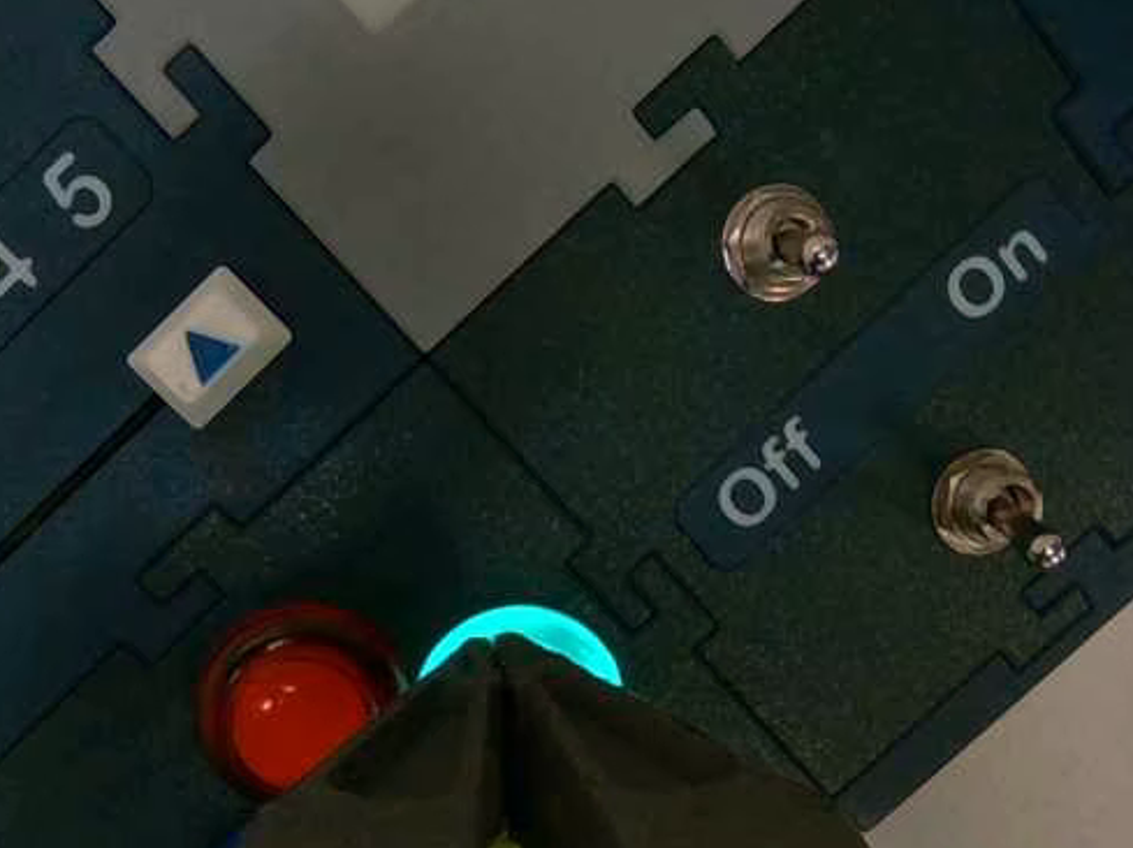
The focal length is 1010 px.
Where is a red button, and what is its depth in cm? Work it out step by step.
Pixel: (297, 684)
Endpoints: (216, 762), (360, 618)
Apparent span = √((360 − 216)² + (762 − 618)²) = 204 px
Real span ≈ 3.0 cm
Distance from the camera = focal length × real span / apparent span = 1010 × 3.0 / 204 = 14.9 cm
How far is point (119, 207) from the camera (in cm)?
13.9
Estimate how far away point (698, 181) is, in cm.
14.6
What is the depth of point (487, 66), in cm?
14.0
